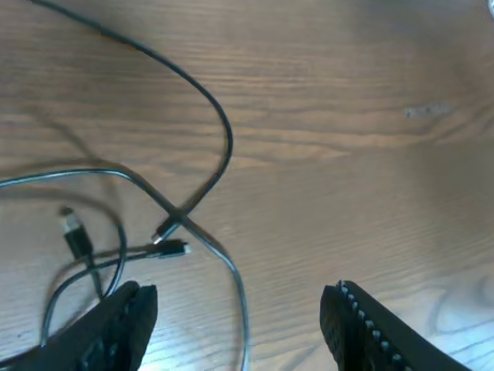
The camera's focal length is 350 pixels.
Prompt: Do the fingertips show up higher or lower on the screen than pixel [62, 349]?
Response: higher

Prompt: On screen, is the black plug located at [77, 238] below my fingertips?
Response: no

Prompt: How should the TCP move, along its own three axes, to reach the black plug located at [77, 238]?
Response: 12.5 centimeters left, 8.7 centimeters down and 14.8 centimeters forward

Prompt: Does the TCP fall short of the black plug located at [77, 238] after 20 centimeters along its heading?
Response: no

